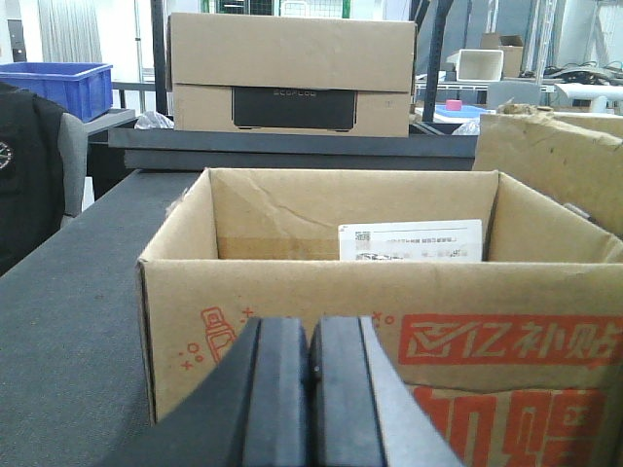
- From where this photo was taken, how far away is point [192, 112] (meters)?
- 0.990 m
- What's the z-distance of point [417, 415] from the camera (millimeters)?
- 73 mm
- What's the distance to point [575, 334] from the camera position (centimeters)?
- 21.3 cm
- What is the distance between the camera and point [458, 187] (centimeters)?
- 36.4 cm
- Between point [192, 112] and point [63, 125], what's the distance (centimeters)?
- 33.8 cm
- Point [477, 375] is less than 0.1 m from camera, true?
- no
